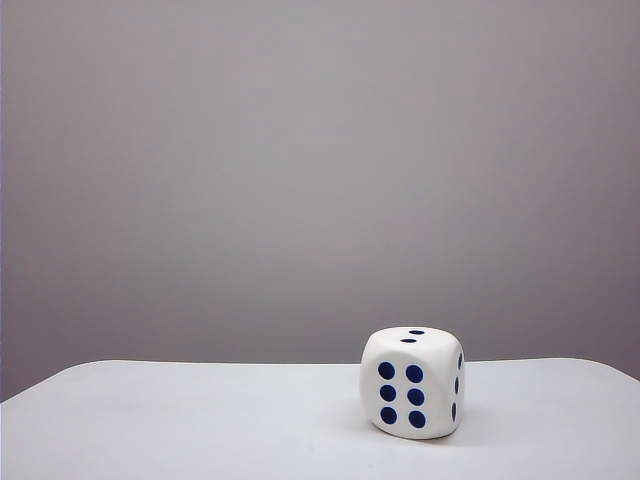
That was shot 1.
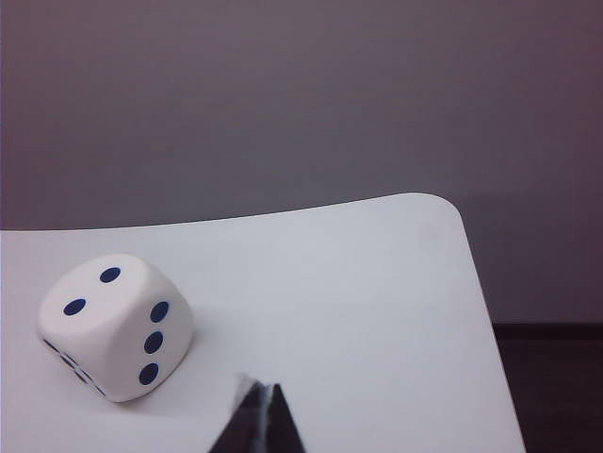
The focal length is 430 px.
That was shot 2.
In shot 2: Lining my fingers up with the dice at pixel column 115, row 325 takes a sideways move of 12 cm left.
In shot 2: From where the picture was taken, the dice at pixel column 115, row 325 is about 29 cm away.
